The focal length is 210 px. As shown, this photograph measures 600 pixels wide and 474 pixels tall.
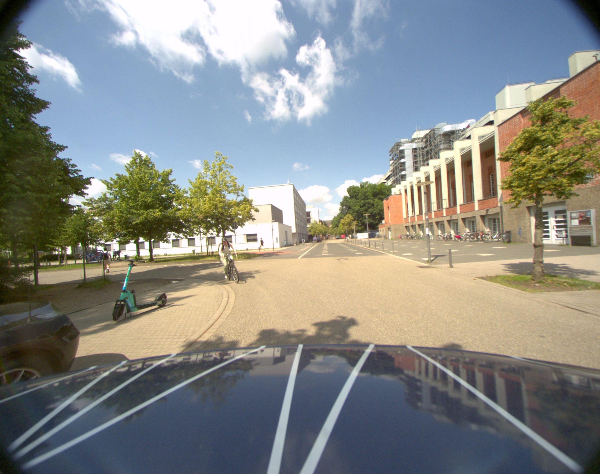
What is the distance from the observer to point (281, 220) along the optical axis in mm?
46152

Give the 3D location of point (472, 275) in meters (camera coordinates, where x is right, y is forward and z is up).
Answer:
(5.85, 7.20, -1.25)

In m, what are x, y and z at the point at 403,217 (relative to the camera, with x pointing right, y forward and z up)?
(20.45, 42.01, 4.35)

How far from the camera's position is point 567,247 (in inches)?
440

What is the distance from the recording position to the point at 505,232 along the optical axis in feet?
52.3

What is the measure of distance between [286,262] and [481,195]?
21375mm

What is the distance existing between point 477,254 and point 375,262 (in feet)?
18.1

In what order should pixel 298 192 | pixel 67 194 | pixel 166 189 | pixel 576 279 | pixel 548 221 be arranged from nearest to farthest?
pixel 576 279, pixel 67 194, pixel 548 221, pixel 166 189, pixel 298 192

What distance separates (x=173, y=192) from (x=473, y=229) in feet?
101

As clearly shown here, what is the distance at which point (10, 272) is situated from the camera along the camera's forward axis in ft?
21.0

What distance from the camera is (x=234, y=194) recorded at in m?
17.0

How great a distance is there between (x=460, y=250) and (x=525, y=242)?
15.7ft

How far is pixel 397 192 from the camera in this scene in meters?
44.8

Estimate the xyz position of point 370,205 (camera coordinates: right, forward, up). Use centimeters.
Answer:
(2329, 7023, 1136)

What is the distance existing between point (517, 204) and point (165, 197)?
861 inches

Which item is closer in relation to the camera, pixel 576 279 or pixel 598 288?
pixel 598 288

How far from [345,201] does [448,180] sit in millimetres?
47831

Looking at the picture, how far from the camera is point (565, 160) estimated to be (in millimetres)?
5283

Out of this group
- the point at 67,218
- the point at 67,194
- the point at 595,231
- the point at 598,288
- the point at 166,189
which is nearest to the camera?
the point at 598,288

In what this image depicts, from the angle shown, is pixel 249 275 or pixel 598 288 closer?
pixel 598 288

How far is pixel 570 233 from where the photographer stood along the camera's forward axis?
1123 centimetres

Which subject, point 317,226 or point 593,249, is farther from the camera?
point 317,226

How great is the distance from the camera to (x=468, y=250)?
1355 centimetres
